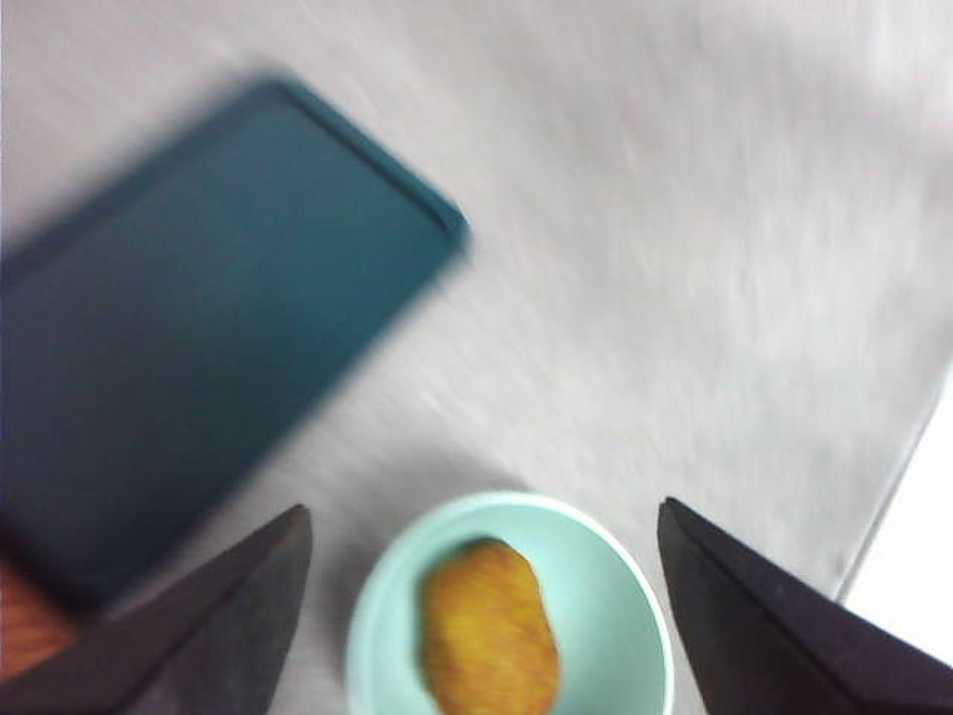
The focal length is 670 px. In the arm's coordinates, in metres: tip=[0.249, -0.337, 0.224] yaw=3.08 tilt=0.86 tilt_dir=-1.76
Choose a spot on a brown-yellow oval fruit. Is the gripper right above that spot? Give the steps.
Brown-yellow oval fruit: pixel (492, 659)
Where the gripper would land: (435, 628)
Offset right in the image ≈ 0.022 m
Offset up in the image ≈ -0.012 m
Image right, in the arm's axes = (cos(yaw), sin(yaw)) = (cos(3.08), sin(3.08)) = (-0.998, 0.062)
Image up, in the arm's axes = (-sin(yaw), cos(yaw)) = (-0.062, -0.998)
Move = offset right × image right + offset up × image up = 0.022 × (-0.998, 0.062) + (-0.012) × (-0.062, -0.998) = (-0.021, 0.013) m
Target = tip + move = (0.249, -0.337) + (-0.021, 0.013) = (0.228, -0.324) m
Distance to move = √((-0.021)² + 0.013²) = 0.025 m
Lined up (within 0.02 m)? 0.025 ≥ 0.02, so no
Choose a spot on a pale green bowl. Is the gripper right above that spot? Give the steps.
Pale green bowl: pixel (606, 621)
Where the gripper would land: (435, 628)
Offset right in the image ≈ 0.076 m
Offset up in the image ≈ 0.006 m
Image right, in the arm's axes = (cos(yaw), sin(yaw)) = (cos(3.08), sin(3.08)) = (-0.998, 0.062)
Image up, in the arm's axes = (-sin(yaw), cos(yaw)) = (-0.062, -0.998)
Move = offset right × image right + offset up × image up = 0.076 × (-0.998, 0.062) + 0.006 × (-0.062, -0.998) = (-0.076, -0.001) m
Target = tip + move = (0.249, -0.337) + (-0.076, -0.001) = (0.173, -0.338) m
Distance to move = √((-0.076)² + (-0.001)²) = 0.076 m
Lined up (within 0.02 m)? 0.076 ≥ 0.02, so no
